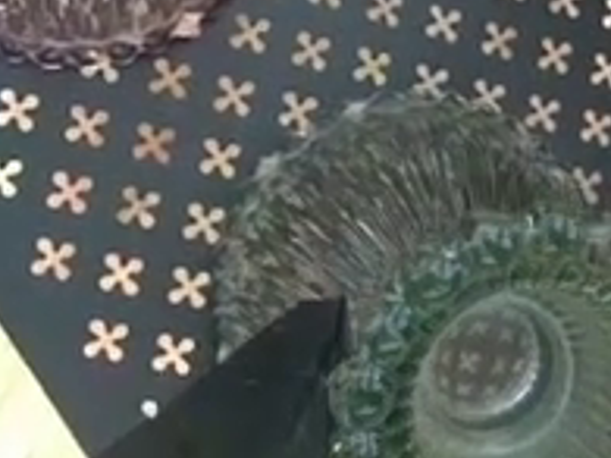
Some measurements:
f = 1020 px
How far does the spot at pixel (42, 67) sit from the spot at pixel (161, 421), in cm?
11.0 cm.

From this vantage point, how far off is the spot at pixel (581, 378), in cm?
9.8 cm.

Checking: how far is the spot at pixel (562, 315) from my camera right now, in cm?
9.7 cm.

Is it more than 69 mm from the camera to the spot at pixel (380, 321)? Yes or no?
Yes.

